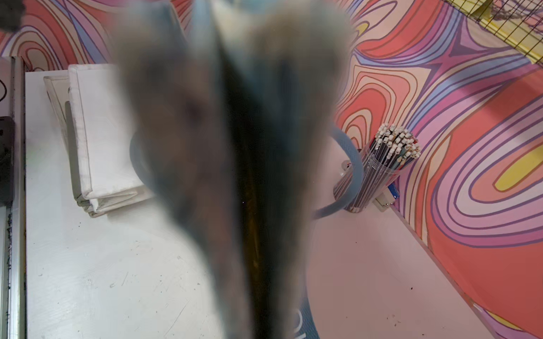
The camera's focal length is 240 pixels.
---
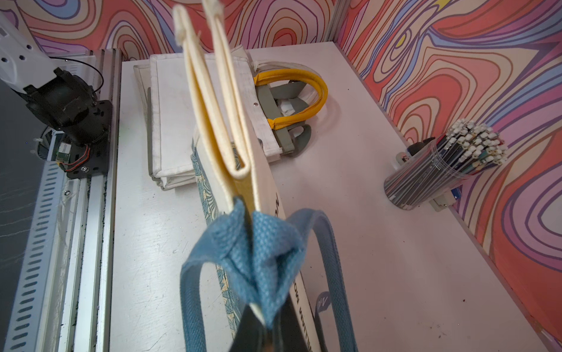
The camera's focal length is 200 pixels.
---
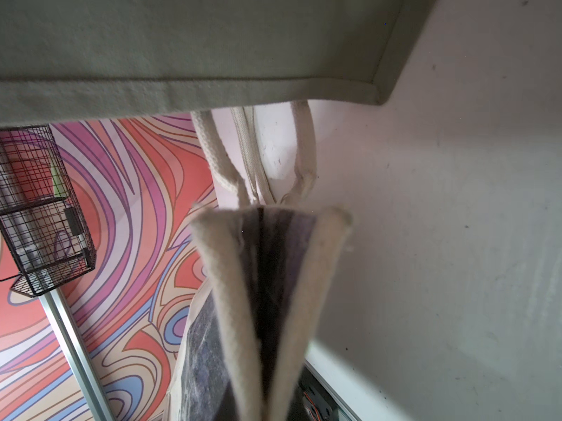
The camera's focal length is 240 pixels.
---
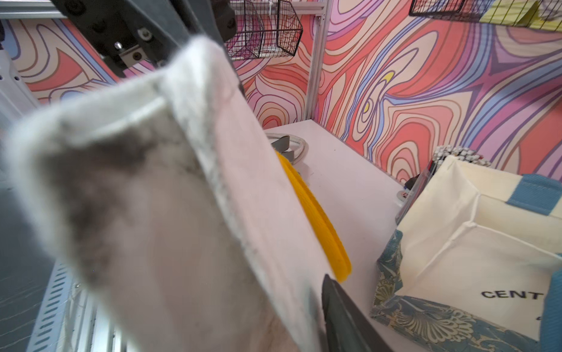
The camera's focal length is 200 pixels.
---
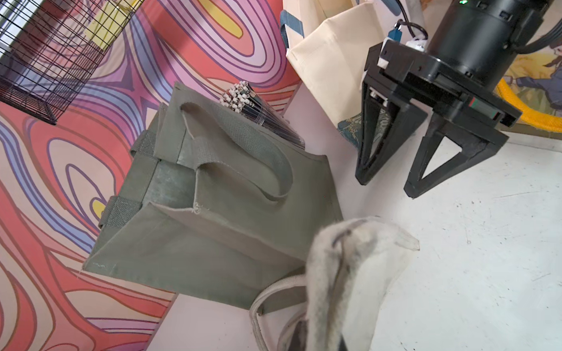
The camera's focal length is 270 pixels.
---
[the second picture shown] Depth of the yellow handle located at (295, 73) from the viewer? It's 0.536 meters away.
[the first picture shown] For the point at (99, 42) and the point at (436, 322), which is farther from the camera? The point at (99, 42) is further away.
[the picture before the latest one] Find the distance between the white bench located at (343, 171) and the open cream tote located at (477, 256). About 0.441 meters, straight-line.
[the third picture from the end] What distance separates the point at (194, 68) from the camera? Close to 0.095 meters.
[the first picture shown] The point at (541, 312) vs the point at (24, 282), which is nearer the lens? Closer: the point at (24, 282)
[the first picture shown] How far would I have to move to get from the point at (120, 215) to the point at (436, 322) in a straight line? Approximately 0.619 meters.
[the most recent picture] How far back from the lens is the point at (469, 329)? Looks like 0.305 meters.
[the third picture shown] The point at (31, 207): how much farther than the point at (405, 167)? The gap is 0.245 meters.
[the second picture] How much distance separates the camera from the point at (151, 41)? Its depth is about 0.592 meters.
